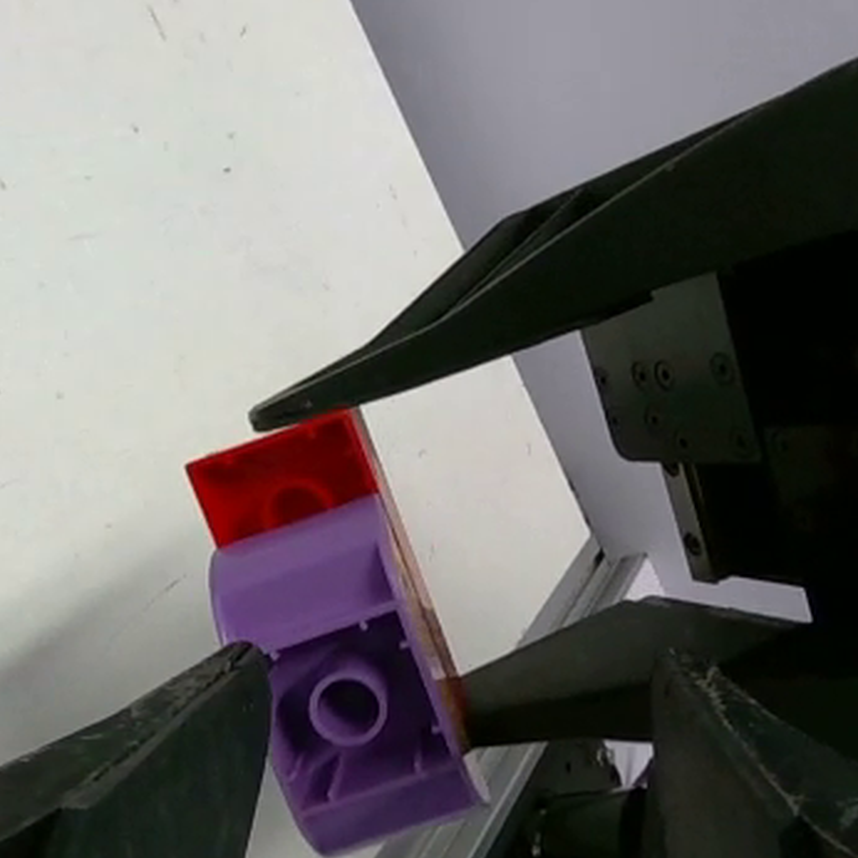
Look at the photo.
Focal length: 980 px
Follow the gripper's pointing line: does it get within 2 cm of the purple curved lego at pixel [340, 710]?

no

Range to the purple curved lego at pixel [340, 710]? A rough figure will do.

about 17 cm

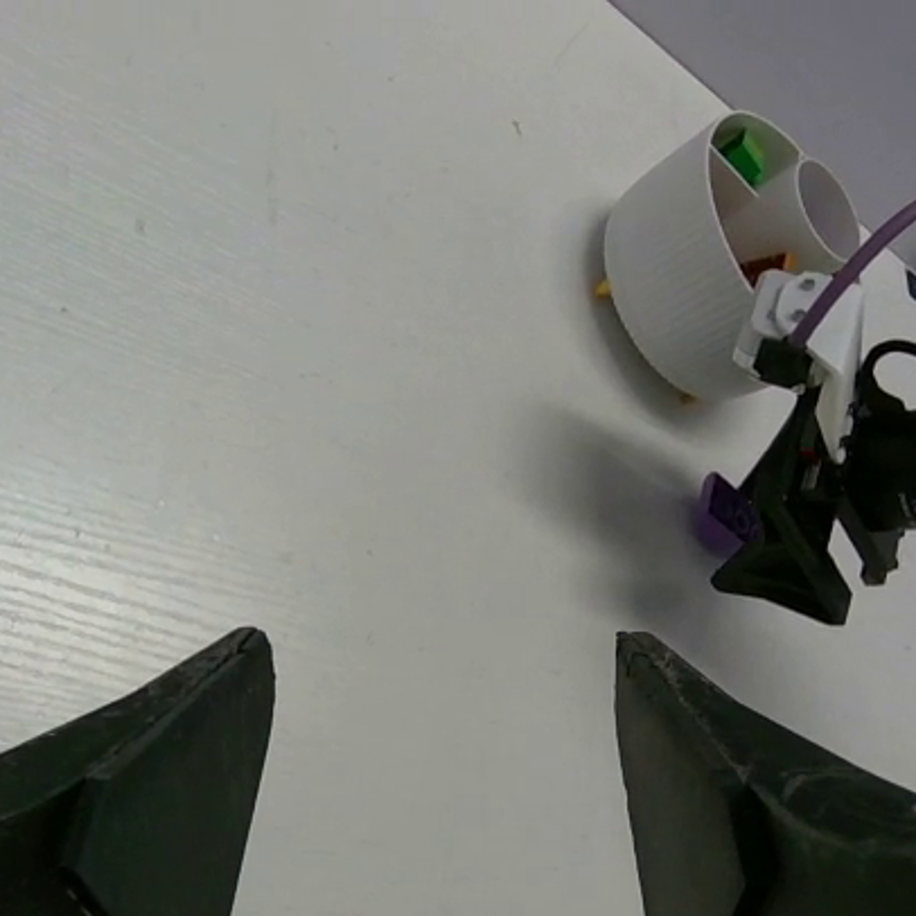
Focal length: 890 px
Range to the dish at pixel [682, 283]? A rough figure will do.

about 47 cm

